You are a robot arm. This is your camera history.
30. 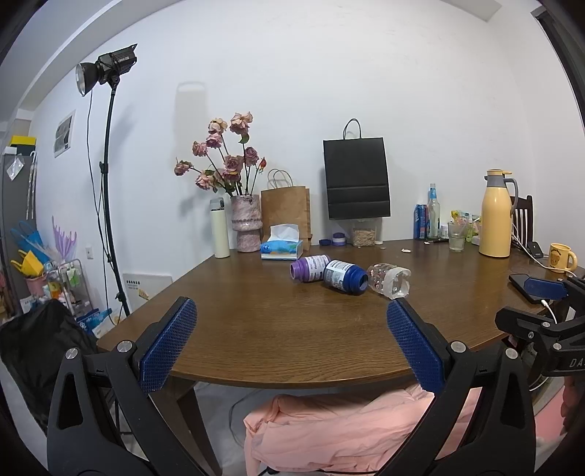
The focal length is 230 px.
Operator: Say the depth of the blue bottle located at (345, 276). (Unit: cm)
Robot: 46.4
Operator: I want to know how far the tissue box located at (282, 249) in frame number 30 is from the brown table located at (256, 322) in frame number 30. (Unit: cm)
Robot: 40.6
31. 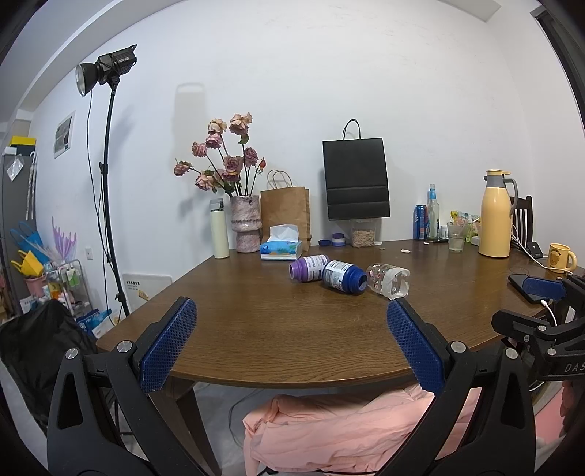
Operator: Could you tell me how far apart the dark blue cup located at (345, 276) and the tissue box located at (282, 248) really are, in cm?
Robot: 34.6
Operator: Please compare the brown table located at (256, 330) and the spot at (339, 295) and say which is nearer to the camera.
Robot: brown table located at (256, 330)
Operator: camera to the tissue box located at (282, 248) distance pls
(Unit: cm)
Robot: 77.5
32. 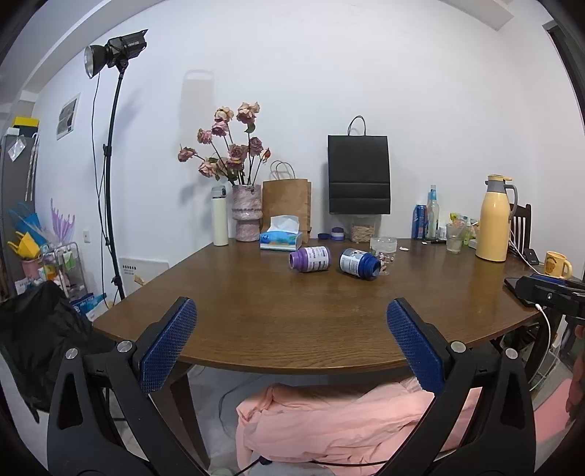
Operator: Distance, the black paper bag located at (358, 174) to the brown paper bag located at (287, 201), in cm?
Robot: 31.0
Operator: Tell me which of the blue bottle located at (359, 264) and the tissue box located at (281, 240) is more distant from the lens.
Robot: tissue box
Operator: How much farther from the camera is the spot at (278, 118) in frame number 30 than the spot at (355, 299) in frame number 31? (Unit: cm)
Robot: 48.5
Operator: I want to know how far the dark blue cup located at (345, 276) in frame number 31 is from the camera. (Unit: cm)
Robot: 46.4
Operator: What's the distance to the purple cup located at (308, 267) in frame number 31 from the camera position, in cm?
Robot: 54.9
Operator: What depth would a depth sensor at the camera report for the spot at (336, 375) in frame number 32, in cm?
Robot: 36.5
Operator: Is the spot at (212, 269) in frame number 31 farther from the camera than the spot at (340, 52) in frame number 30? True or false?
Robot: false
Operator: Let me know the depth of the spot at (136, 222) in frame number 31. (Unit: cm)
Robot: 106.4
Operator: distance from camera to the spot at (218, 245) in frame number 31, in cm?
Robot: 85.2
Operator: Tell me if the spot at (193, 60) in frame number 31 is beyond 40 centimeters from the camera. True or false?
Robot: true
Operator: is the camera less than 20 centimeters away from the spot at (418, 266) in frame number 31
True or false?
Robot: false
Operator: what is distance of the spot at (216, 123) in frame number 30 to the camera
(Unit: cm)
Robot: 75.0
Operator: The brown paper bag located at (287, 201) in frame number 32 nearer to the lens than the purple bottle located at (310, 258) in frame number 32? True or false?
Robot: false
